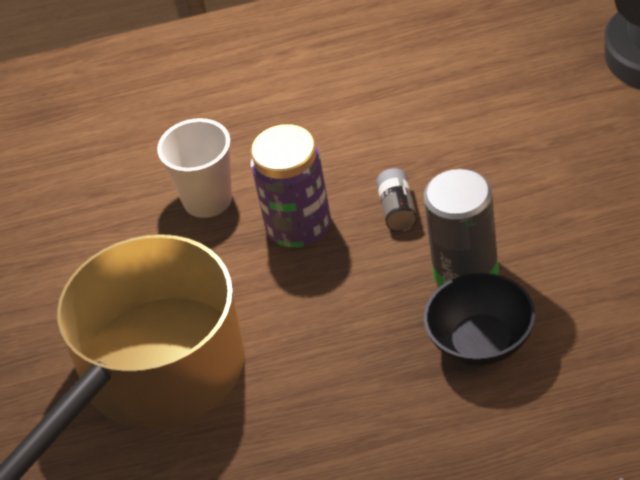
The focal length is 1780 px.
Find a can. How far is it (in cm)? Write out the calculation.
Pixel: (460, 225)
Edge pixels: (454, 170), (467, 273)
Size in the image = sqrt((467 - 454)^2 + (273 - 170)^2) = 104 px
Real size: about 10.4 cm
Depth = focal length * real size / size in the image = 1780 * 10.4 / 104 = 178.0 cm
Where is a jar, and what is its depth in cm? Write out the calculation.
Pixel: (290, 186)
Edge pixels: (277, 126), (304, 245)
Size in the image = sqrt((304 - 277)^2 + (245 - 126)^2) = 122 px
Real size: about 13.0 cm
Depth = focal length * real size / size in the image = 1780 * 13.0 / 122 = 189.7 cm
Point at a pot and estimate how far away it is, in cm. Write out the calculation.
Pixel: (138, 328)
Edge pixels: (77, 269), (131, 426)
Size in the image = sqrt((131 - 77)^2 + (426 - 269)^2) = 166 px
Real size: about 16.4 cm
Depth = focal length * real size / size in the image = 1780 * 16.4 / 166 = 175.9 cm
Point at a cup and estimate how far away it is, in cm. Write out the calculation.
Pixel: (199, 165)
Edge pixels: (192, 120), (197, 216)
Size in the image = sqrt((197 - 192)^2 + (216 - 120)^2) = 96 px
Real size: about 10.2 cm
Depth = focal length * real size / size in the image = 1780 * 10.2 / 96 = 189.1 cm
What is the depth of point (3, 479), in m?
1.56
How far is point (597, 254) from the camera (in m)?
1.80
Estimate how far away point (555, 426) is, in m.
1.67
